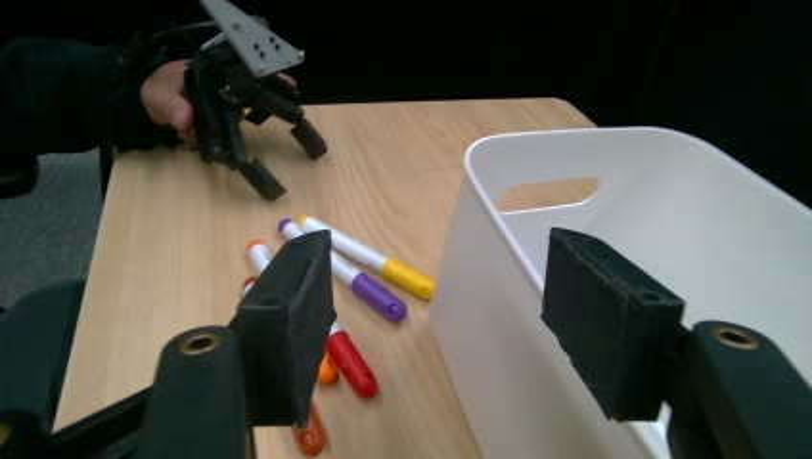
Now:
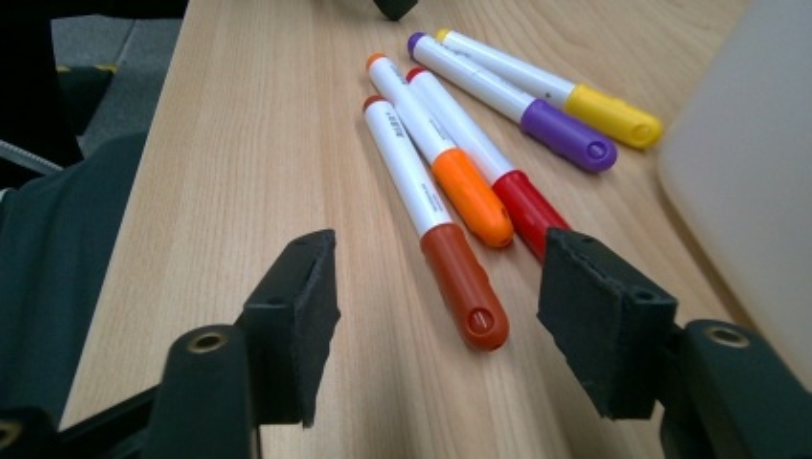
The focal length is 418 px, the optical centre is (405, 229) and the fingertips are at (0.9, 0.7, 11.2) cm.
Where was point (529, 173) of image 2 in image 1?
[352, 328]
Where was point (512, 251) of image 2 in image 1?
[338, 384]
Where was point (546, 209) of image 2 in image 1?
[357, 358]
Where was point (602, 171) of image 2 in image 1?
[401, 320]
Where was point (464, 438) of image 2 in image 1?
out of view
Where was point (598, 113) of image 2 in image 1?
[401, 278]
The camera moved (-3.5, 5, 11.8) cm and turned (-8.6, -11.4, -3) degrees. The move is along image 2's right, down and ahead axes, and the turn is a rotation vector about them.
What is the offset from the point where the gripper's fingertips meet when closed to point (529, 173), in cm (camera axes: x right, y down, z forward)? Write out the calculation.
Match in image 1: (352, 328)
Lens distortion: small
Corrected for the turn = (352, 328) rotated by (8.6, 11.4, 3) degrees = (433, 262)
Parallax in x = 433 - 529 = -96 px
Pixels from centre = 433 - 405 = 28 px
Depth = (focal length * move right - pixels from centre * move ahead) / parallax = (418 * (-3.5) - 28 * 11.8) / (-96) = (-1463 - 330.4) / (-96) = -1793.4 / (-96) = 18.7 cm
Right of the camera = (x - centre x) * depth / focal length = (529 - 405) * 18.7 / 418 = 5.5 cm
Down from the camera = (y - centre y) * depth / focal length = (173 - 229) * 18.7 / 418 = -2.5 cm
Offset = (right, down, depth) - fingertips = (5.5, -2.5, 18.7) - (0.9, 0.7, 11.2) = (4.6, -3.2, 7.5) cm
Between the fingers? no
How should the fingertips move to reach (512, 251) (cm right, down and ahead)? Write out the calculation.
Match in image 1: (338, 384)
Lens distortion: small
Corrected for the turn = (338, 384) rotated by (8.6, 11.4, 3) degrees = (417, 313)
Parallax in x = 417 - 512 = -95 px
Pixels from centre = 417 - 405 = 12 px
Depth = (focal length * move right - pixels from centre * move ahead) / parallax = (418 * (-3.5) - 12 * 11.8) / (-95) = (-1463 - 141.6) / (-95) = -1604.6 / (-95) = 16.9 cm
Right of the camera = (x - centre x) * depth / focal length = (512 - 405) * 16.9 / 418 = 4.3 cm
Down from the camera = (y - centre y) * depth / focal length = (251 - 229) * 16.9 / 418 = 0.9 cm
Offset = (right, down, depth) - fingertips = (4.3, 0.9, 16.9) - (0.9, 0.7, 11.2) = (3.4, 0.2, 5.7) cm
Between the fingers? no
